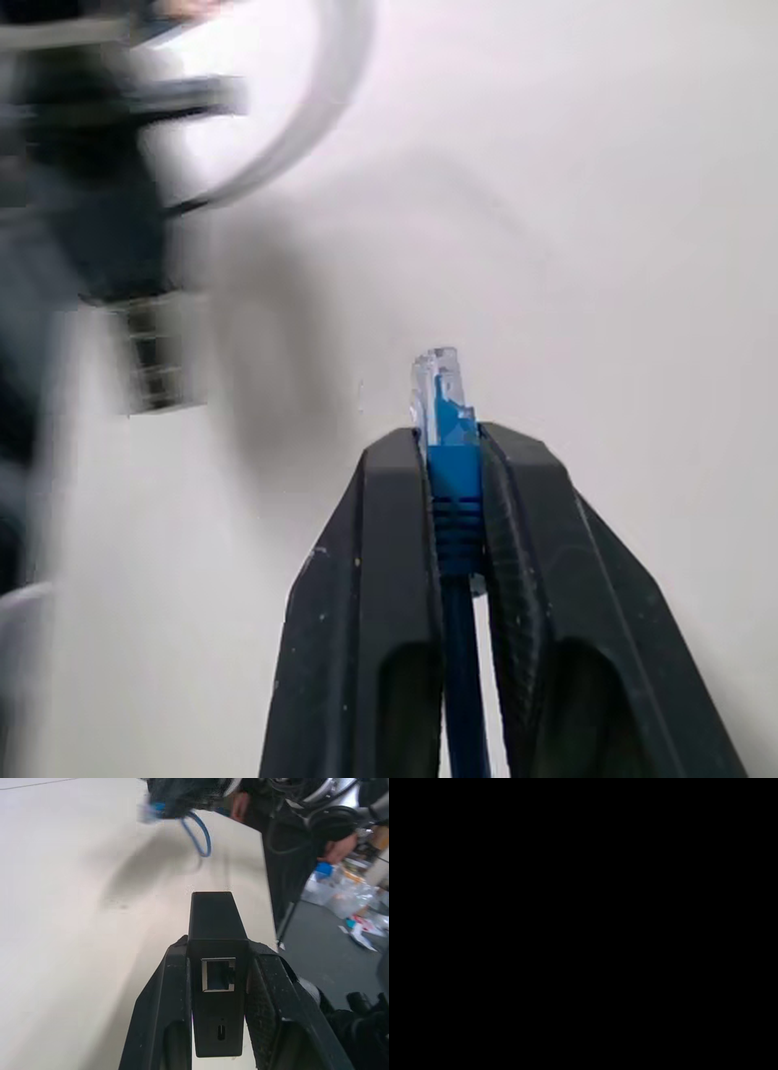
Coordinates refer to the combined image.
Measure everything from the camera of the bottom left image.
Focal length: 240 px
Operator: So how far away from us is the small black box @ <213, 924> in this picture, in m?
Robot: 0.090 m
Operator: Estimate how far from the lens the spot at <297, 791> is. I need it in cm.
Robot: 30.1 cm
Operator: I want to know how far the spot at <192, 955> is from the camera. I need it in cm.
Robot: 7.9 cm
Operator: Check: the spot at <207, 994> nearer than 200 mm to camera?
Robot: Yes
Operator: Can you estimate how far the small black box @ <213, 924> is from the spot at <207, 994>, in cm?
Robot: 2.5 cm
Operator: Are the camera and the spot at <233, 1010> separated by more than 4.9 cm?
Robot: Yes
